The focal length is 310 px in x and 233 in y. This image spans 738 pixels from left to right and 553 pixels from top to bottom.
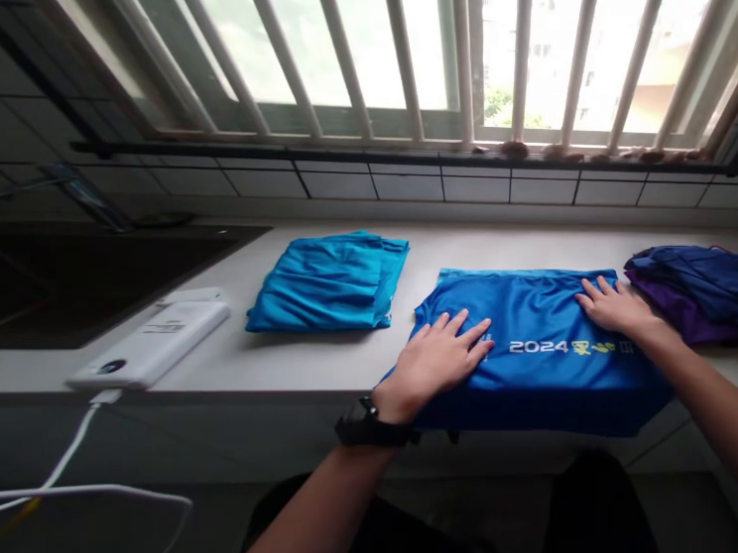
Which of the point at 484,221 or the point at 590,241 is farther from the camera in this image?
the point at 484,221

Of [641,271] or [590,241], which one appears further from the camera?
[590,241]

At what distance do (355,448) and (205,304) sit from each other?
1.170 feet

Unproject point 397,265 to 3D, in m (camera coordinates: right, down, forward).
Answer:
(0.042, -0.024, 0.532)

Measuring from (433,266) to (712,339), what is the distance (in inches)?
19.80

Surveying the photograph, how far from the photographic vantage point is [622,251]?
0.534 metres

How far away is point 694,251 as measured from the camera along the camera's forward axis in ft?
1.080

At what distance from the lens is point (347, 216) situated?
33.00 inches

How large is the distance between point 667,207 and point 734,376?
529 mm

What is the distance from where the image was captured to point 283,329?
19.13 inches

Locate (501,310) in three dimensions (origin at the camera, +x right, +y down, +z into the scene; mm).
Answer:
(178, 68, 428)

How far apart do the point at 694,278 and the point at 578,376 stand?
25.5 cm

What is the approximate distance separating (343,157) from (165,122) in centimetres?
31.1

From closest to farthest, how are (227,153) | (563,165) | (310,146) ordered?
(563,165) → (310,146) → (227,153)

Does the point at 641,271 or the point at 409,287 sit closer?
the point at 641,271

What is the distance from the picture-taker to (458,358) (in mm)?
341

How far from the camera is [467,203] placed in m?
0.694

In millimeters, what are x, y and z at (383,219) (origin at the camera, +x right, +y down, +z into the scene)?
(33, -183, 810)

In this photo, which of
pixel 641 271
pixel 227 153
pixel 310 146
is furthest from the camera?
pixel 227 153

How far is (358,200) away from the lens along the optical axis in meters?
0.788

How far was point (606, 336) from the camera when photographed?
333 mm

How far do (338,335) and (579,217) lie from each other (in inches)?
23.45

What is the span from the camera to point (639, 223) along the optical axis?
572 millimetres
